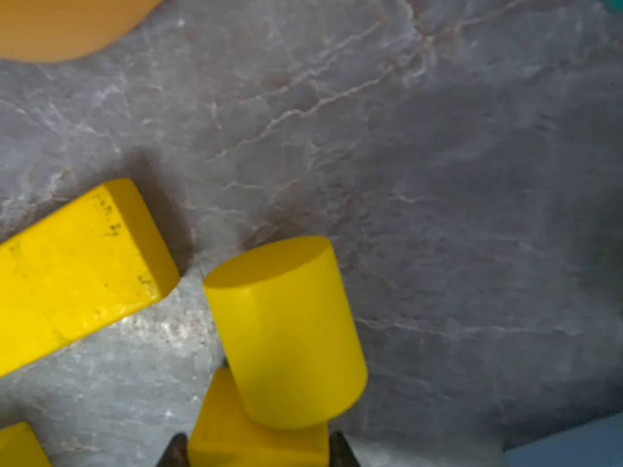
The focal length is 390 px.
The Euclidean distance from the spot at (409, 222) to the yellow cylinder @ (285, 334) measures 4 cm.
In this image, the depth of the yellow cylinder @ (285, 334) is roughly 8 cm.
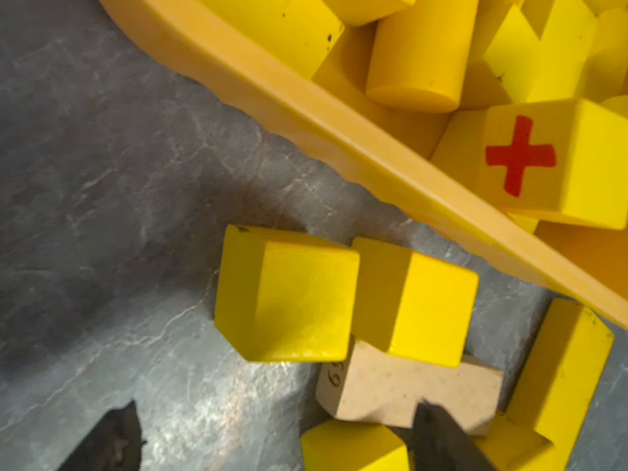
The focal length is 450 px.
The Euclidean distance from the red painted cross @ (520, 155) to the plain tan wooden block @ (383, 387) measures 8 cm.
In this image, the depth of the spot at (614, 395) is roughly 26 cm.
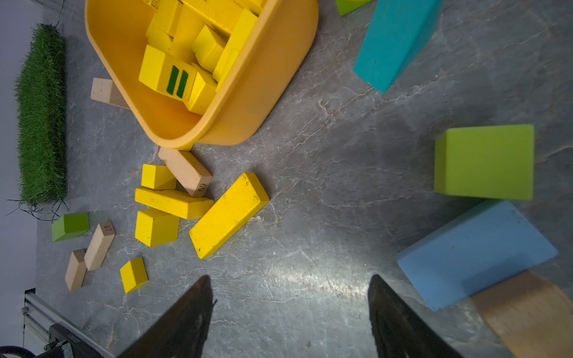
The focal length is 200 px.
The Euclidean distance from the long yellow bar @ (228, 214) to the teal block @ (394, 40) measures 17 cm.
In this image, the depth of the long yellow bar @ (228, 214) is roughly 18 cm.
